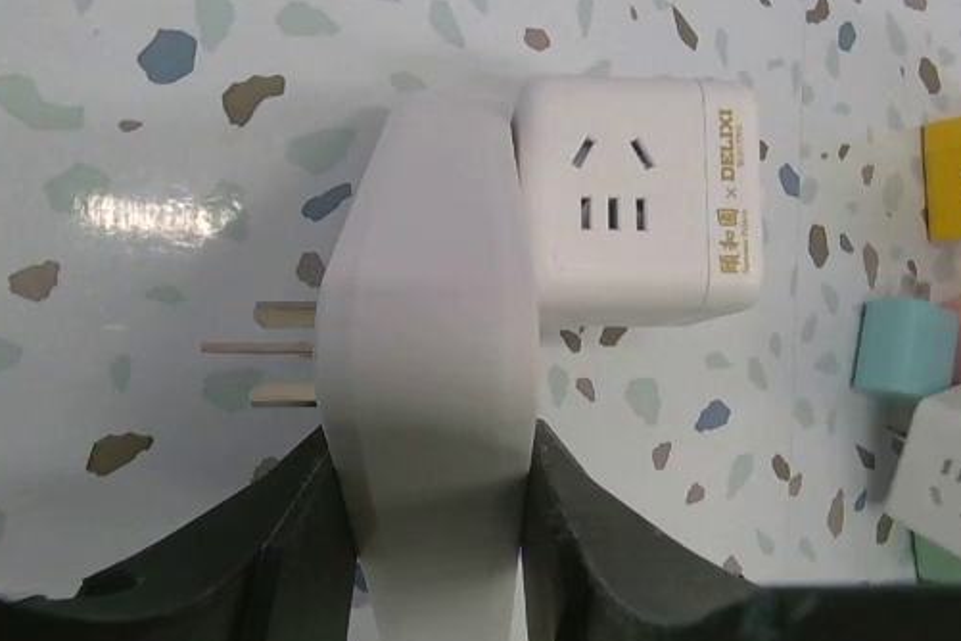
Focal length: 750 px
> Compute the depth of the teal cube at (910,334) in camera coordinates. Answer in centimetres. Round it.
32 cm
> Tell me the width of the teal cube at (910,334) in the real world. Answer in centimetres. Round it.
4 cm
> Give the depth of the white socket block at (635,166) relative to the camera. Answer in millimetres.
171 mm
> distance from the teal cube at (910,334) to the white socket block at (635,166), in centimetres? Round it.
22 cm
